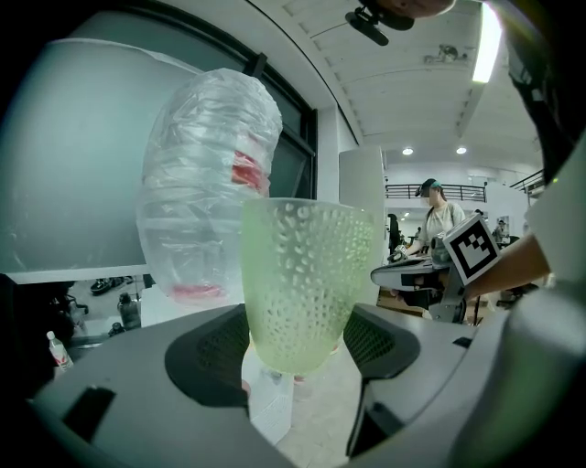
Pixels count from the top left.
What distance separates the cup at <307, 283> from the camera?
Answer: The cup at <307, 283> sits 7 centimeters from the camera.
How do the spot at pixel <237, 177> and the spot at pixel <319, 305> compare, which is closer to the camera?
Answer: Looking at the spot at pixel <237, 177> and the spot at pixel <319, 305>, what sits nearer the lens is the spot at pixel <319, 305>.
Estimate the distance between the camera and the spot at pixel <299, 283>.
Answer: The spot at pixel <299, 283> sits 7 centimeters from the camera.
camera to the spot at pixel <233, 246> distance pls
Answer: The spot at pixel <233, 246> is at a depth of 20 centimeters.
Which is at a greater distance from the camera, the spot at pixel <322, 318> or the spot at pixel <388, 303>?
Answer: Seen from the camera, of the spot at pixel <322, 318> and the spot at pixel <388, 303> the further one is the spot at pixel <388, 303>.
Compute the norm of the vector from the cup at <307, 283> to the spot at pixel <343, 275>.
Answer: As the crow flies, the cup at <307, 283> to the spot at pixel <343, 275> is 2 centimeters.
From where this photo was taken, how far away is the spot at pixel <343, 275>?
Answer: From the look of it, the spot at pixel <343, 275> is 7 centimeters from the camera.
